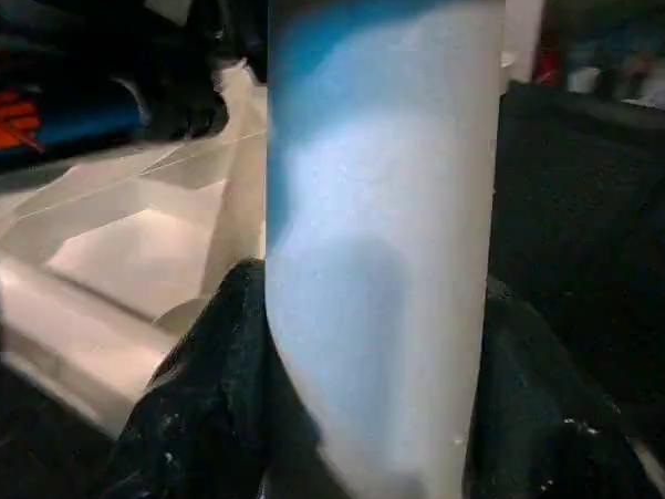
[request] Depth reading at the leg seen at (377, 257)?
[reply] 7.2 centimetres
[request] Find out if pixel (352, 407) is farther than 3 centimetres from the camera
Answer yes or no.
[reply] yes
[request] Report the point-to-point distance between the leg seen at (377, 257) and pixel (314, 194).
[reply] 1.5 centimetres
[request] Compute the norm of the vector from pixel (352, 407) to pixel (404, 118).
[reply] 4.9 centimetres
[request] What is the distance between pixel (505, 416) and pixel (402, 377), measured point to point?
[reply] 1.8 centimetres
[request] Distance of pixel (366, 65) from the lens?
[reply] 6.9 centimetres
